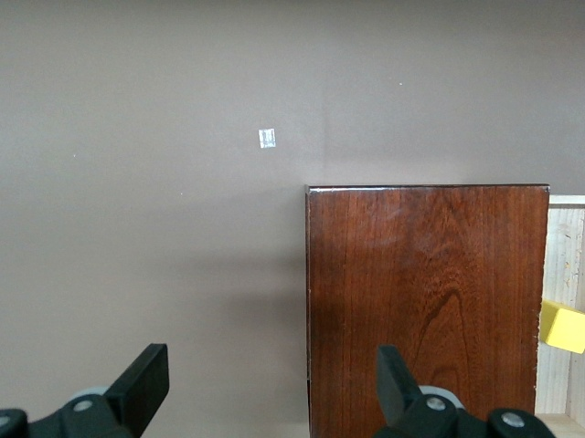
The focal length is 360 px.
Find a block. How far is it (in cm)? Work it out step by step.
Location: (564, 328)
Endpoints: (557, 348), (568, 306)
Apparent size = √((568 - 557)² + (348 - 306)²) = 43 px
Actual size ≈ 5.3 cm
Depth = focal length · actual size / apparent size = 360 · 5.3 / 43 = 44.4 cm
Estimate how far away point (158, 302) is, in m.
0.595
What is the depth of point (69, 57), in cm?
55.0
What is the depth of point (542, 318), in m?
0.453
